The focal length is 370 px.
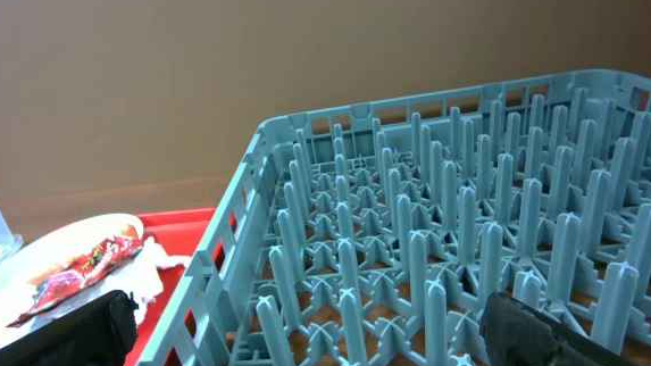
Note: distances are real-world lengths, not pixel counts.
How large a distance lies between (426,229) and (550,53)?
1.129ft

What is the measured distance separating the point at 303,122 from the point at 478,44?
10.88 inches

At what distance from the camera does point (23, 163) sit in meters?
0.659

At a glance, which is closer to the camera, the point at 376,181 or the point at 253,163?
the point at 253,163

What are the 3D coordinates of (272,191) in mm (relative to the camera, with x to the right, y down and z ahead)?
(-74, 12, 507)

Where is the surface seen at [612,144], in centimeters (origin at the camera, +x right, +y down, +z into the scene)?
(36.4, -4.9, 48.1)

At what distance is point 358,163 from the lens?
56.1 centimetres

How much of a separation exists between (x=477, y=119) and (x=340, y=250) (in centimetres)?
31.8

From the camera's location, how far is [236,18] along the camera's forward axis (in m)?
0.526

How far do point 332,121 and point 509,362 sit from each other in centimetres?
48.6

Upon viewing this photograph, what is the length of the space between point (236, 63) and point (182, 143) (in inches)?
6.95

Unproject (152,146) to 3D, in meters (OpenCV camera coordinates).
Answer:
(-0.304, -0.065, 0.632)

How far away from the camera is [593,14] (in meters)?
0.515

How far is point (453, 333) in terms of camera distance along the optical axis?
0.927 ft

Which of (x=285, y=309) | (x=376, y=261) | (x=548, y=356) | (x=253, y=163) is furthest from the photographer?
(x=253, y=163)

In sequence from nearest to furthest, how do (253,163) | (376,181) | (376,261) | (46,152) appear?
(376,261) → (253,163) → (376,181) → (46,152)

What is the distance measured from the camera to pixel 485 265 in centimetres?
28.5

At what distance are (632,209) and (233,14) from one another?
0.534 metres

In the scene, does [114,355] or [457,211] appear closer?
[114,355]

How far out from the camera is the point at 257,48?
21.49 inches

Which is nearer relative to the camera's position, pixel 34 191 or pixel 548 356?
pixel 548 356

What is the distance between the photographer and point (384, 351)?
279mm

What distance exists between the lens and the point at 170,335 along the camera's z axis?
0.214 meters
